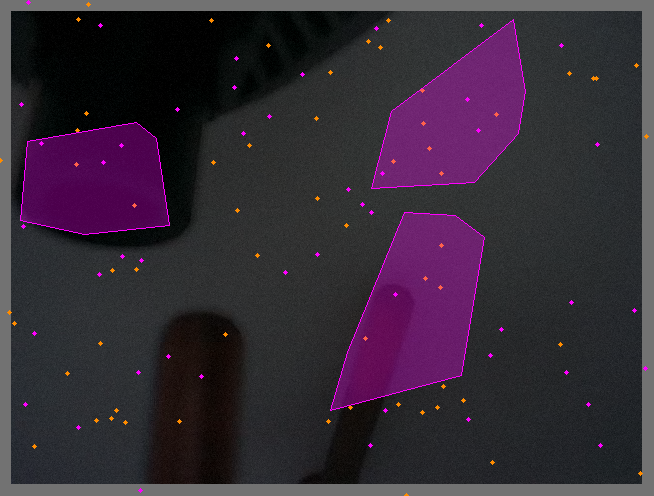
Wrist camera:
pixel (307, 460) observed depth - 18.7 centimeters
